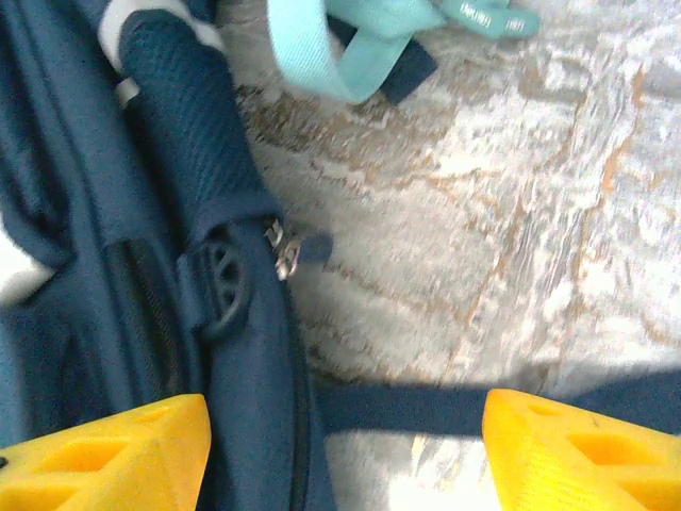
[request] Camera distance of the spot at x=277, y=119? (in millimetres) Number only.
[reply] 205
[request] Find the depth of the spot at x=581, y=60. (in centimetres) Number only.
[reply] 15.8
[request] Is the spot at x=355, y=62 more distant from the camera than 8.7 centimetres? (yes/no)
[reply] Yes
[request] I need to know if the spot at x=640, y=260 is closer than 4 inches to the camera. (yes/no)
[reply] No
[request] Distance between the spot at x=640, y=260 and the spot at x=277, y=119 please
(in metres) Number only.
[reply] 0.168
